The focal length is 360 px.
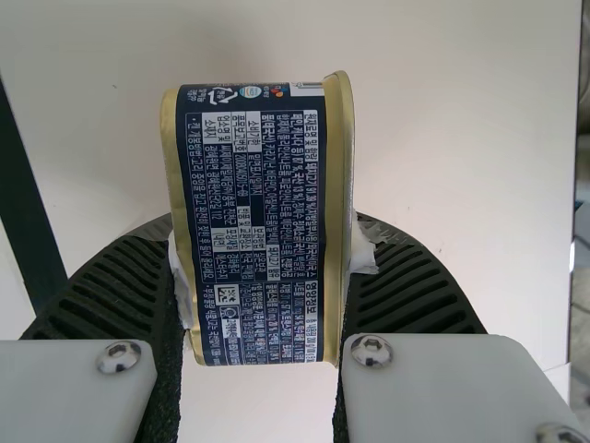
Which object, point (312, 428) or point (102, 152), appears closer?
point (102, 152)

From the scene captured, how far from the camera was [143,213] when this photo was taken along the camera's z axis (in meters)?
0.176

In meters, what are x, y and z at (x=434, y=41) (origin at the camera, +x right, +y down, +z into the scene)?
(0.075, -0.097, 0.193)

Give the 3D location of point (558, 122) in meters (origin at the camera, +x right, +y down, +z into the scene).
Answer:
(0.167, -0.062, 0.227)

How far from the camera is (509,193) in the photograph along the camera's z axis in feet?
0.756

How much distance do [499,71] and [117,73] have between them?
204mm

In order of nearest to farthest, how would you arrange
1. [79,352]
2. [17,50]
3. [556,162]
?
1. [79,352]
2. [17,50]
3. [556,162]

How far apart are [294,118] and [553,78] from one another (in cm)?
21.2

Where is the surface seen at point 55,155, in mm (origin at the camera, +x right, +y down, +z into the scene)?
(-108, -29, 161)

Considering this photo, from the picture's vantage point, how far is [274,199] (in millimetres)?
96

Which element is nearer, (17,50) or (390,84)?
(17,50)

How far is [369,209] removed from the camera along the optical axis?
0.681 ft

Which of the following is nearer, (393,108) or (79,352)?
(79,352)

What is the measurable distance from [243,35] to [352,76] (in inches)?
2.27

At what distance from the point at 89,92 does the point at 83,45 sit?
0.063 feet

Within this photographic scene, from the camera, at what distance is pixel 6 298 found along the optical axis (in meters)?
0.171

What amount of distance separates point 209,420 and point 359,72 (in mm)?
216

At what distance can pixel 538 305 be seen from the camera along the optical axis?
0.260 metres

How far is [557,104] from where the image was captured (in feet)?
0.733

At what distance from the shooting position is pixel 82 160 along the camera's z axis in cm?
16.4

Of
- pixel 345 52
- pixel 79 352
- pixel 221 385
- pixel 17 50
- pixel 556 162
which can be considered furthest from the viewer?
pixel 556 162

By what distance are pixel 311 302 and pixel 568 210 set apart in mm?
233

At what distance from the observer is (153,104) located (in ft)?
0.544
